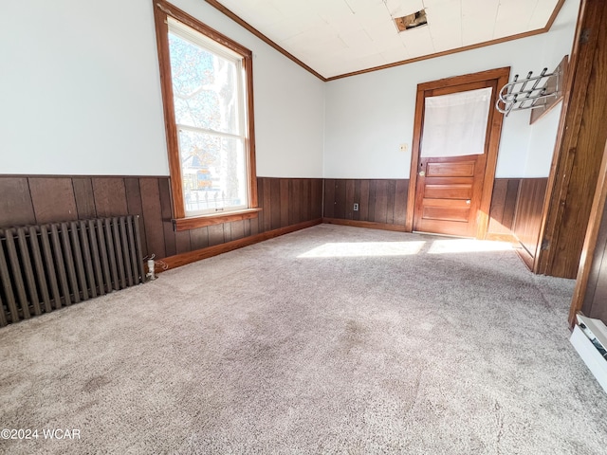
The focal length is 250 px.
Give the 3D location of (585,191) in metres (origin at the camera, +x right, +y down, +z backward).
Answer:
(2.25, -0.29, -1.96)

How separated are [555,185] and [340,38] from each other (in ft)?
9.26

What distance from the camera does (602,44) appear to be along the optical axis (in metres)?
1.82

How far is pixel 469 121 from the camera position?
11.2 feet

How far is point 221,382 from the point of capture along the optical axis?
3.44ft

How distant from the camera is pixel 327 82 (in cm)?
444

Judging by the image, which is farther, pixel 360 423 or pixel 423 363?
pixel 423 363

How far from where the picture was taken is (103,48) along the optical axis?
1.83 metres

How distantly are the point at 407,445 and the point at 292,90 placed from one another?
4099mm

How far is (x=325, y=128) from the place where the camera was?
15.1 ft

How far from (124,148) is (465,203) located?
413 centimetres

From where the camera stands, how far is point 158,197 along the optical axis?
2268 millimetres

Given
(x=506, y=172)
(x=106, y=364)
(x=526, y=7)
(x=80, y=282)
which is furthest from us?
(x=506, y=172)

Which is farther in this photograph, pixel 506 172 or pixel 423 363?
pixel 506 172

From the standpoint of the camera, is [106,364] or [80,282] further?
[80,282]

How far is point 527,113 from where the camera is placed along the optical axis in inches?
123

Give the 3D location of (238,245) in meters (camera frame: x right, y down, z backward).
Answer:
(-0.82, 0.22, -3.11)

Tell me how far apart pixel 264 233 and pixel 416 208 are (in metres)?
2.45

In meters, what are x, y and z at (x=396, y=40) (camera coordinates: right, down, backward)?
(1.20, -2.40, -3.15)

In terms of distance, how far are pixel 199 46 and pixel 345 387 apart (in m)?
3.18

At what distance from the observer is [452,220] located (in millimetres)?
3691

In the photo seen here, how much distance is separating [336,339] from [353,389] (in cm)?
32

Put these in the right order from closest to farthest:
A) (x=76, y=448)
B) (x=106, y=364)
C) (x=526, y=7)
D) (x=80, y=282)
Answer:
1. (x=76, y=448)
2. (x=106, y=364)
3. (x=80, y=282)
4. (x=526, y=7)
